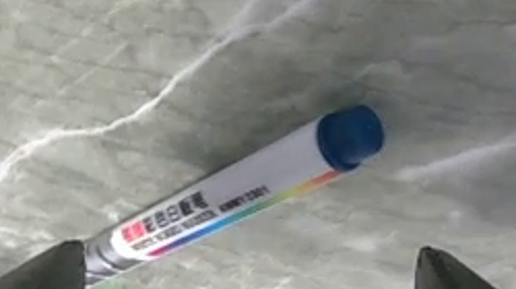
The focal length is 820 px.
Can the hand, opened 0.027 metres, get around the blue cap at pixel 351,137? (yes/no)
Yes
What distance separates the blue cap at pixel 351,137 from the camera? Give it in m.
It's roughly 0.138 metres from the lens.
